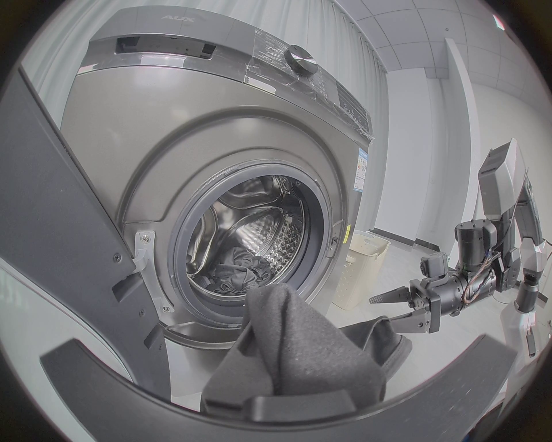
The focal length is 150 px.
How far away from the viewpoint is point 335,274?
0.437 meters

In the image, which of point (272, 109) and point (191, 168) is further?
point (272, 109)

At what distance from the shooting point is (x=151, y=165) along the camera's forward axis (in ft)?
0.410

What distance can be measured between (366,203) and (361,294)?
1441mm

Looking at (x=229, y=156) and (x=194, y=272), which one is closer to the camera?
(x=229, y=156)

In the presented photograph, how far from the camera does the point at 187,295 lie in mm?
185

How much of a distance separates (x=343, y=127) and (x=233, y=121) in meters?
0.233

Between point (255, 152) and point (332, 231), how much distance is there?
0.891ft

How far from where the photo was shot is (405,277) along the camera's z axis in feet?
3.231

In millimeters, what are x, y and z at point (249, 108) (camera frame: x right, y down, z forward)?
(-34, -143, 162)

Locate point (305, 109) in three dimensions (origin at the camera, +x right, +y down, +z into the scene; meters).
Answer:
(0.047, -0.178, 0.203)

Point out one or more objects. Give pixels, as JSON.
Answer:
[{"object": "cloth", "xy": [299, 350]}]

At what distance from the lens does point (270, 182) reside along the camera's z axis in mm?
572

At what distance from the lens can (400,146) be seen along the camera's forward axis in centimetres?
169.8

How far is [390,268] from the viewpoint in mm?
1143

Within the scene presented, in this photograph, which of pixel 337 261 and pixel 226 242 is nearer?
pixel 337 261

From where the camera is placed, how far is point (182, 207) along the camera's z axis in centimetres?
15.9

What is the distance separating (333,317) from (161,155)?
0.870m
